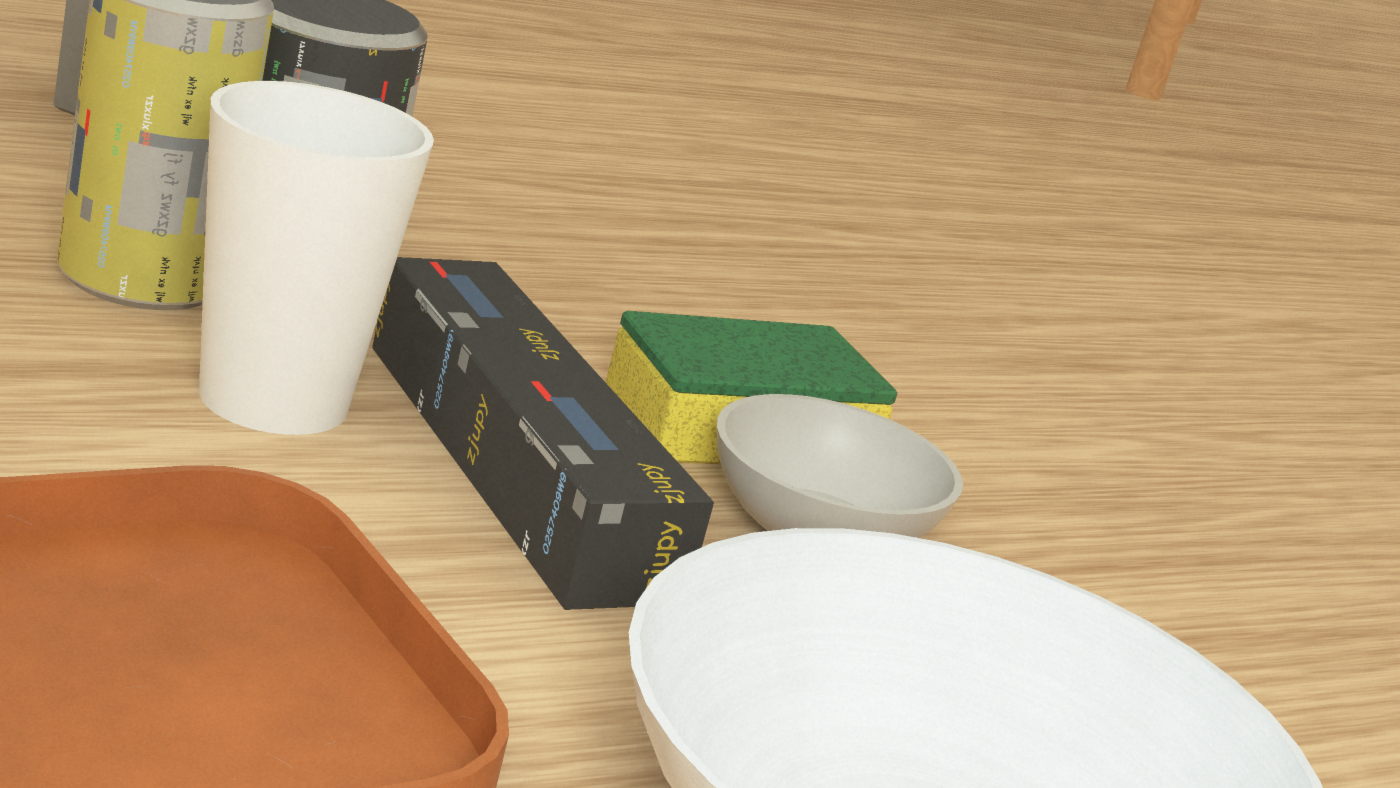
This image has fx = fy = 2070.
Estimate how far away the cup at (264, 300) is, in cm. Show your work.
Actual span ≈ 12.4 cm
Edges: (227, 419), (332, 88)
Span in the image = √((332 - 227)² + (419 - 88)²) = 347 px
Depth = focal length · actual span / span in the image = 2070 · 12.4 / 347 = 74.0 cm
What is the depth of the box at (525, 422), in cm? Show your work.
Actual span ≈ 5.9 cm
Edges: (466, 475), (590, 366)
Span in the image = √((590 - 466)² + (475 - 366)²) = 165 px
Depth = focal length · actual span / span in the image = 2070 · 5.9 / 165 = 74.0 cm
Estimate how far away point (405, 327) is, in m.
0.778
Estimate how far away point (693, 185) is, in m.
1.103
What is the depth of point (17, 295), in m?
0.776
